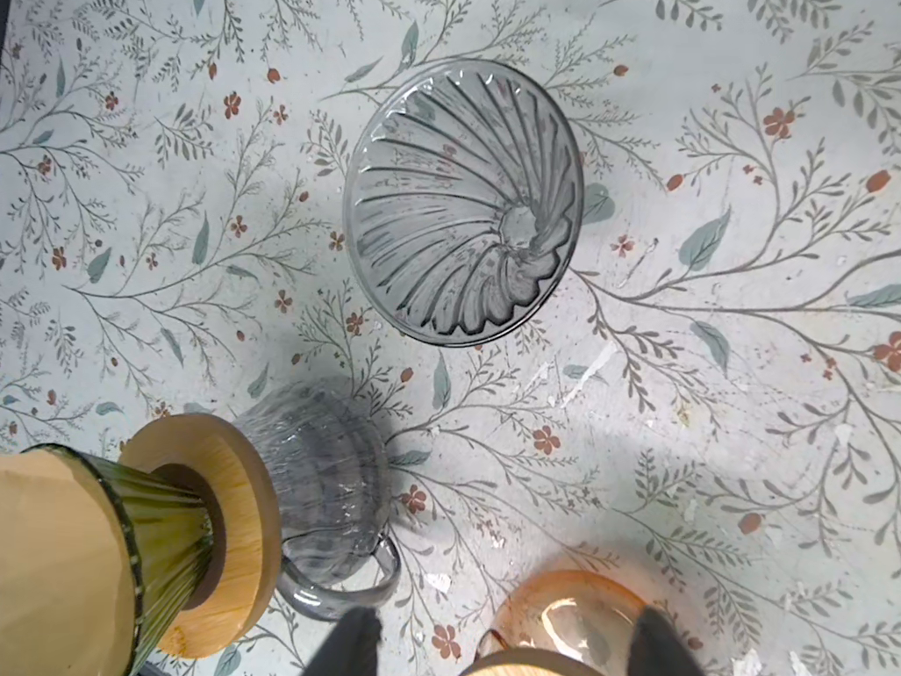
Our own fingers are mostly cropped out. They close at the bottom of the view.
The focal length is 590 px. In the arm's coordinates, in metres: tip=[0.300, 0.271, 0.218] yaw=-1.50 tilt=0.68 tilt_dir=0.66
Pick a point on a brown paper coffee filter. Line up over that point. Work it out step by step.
Brown paper coffee filter: pixel (39, 560)
Going straight down, the gripper lands at: (674, 450)
Gap right in the picture ~ -0.193 m
Gap up in the picture ~ -0.024 m
Picture right, in the arm's axes = (cos(yaw), sin(yaw)) = (cos(-1.50), sin(-1.50)) = (0.071, -0.997)
Picture up, in the arm's axes = (-sin(yaw), cos(yaw)) = (0.997, 0.071)
Move = gap right * picture right + gap up * picture up = -0.193 * (0.071, -0.997) + (-0.024) * (0.997, 0.071) = (-0.038, 0.191) m
New position = tip + move = (0.300, 0.271) + (-0.038, 0.191) = (0.262, 0.462) m
Length of the move = sqrt((-0.038)**2 + 0.191**2) = 0.195 m
Lined up already (within 0.02 m)? 0.195 >= 0.02, so no
